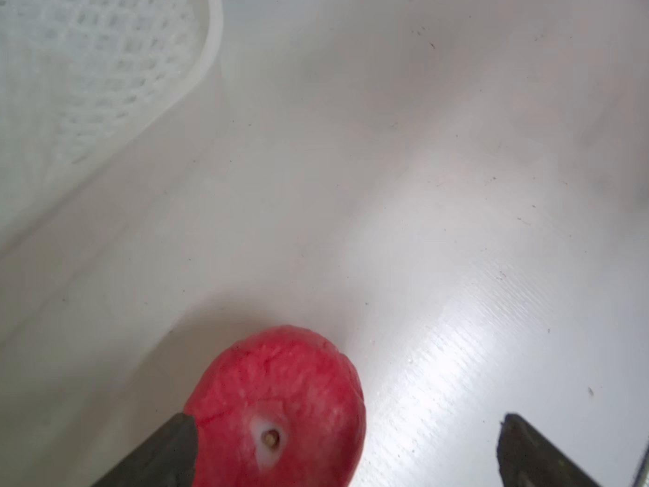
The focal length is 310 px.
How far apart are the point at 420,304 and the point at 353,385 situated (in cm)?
7.7

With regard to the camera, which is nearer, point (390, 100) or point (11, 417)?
point (11, 417)

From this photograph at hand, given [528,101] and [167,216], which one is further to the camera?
[528,101]

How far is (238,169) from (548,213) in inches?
8.20

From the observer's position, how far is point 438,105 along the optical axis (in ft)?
0.704

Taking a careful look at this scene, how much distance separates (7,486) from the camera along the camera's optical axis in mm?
151

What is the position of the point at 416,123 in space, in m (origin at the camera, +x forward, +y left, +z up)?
(0.210, -0.063, 0.076)

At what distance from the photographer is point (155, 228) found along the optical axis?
17.9 cm

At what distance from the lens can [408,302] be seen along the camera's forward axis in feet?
0.604

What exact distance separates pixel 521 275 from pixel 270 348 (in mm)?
167

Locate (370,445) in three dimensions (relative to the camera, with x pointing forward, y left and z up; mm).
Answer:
(167, -26, -103)

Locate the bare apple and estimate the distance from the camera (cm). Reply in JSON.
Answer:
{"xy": [279, 425], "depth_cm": 11.6}

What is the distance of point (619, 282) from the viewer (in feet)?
0.661

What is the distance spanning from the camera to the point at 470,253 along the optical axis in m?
0.194

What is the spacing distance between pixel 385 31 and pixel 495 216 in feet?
0.473

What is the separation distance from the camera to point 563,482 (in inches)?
2.47

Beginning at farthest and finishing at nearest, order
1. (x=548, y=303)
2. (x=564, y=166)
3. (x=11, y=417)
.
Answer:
(x=564, y=166), (x=548, y=303), (x=11, y=417)

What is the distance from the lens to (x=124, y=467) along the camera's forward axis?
2.94 inches
